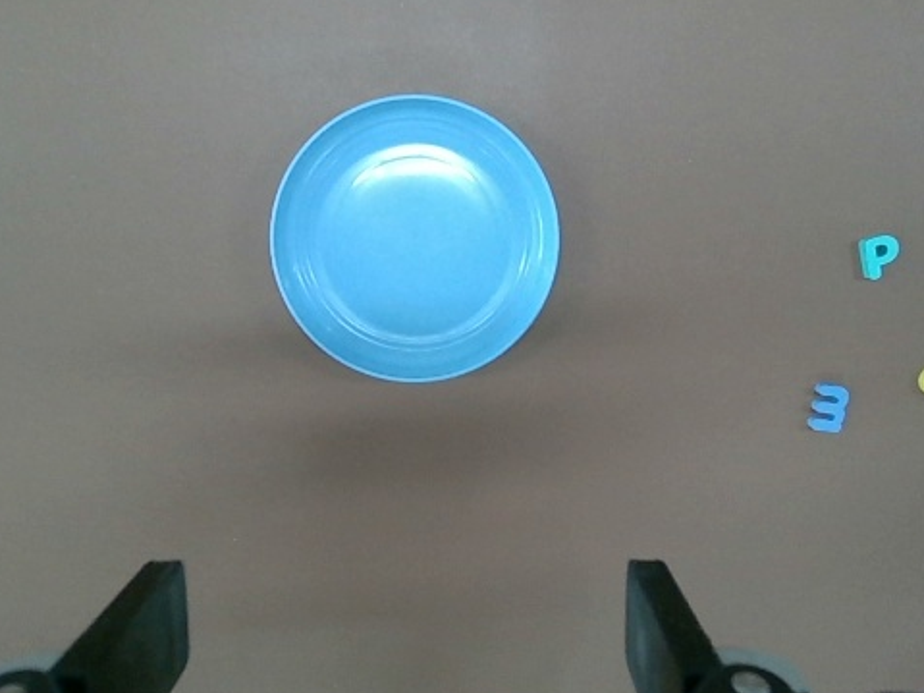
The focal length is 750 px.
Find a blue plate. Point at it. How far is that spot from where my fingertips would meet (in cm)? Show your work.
Where the fingertips would meet: pixel (408, 576), depth ≈ 16.4 cm
Blue plate: pixel (417, 240), depth ≈ 53.0 cm
Ahead = object depth - fingertip depth = 53.0 - 16.4 = 36.6 cm
Right of the fingertips ≈ -1.6 cm
Down from the fingertips ≈ -10.0 cm
Straight-line distance = √(ahead² + right² + down²) = √(36.6² + (-1.6)² + (-10.0)²) = 38.0 cm
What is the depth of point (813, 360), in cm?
56.5
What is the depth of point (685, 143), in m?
0.533
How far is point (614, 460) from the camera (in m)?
0.569
